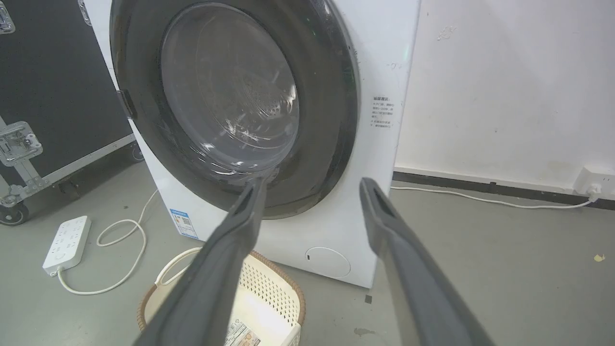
Prompt: How far would I have to move to get from the point at (249,50) to the point at (506,250) in a straight line, in m? Return JSON.
Response: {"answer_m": 0.874}

Prompt: please estimate depth for the point at (141,311)
(in m) Return JSON.
Response: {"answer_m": 0.430}

Prompt: What distance is the point at (415,115) from the camera at, in m? Return JSON.
Response: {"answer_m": 0.852}

Prompt: What distance is the point at (361,45) from the camera at, in m? Return JSON.
Response: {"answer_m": 0.315}

Prompt: Length of the straight line joining the point at (361,45) and the point at (499,144), in m? Return JSON.
Response: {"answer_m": 0.777}

Prompt: Along the viewing direction, how far away is the point at (506,250), in m? Return JSON.
Response: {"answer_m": 0.681}

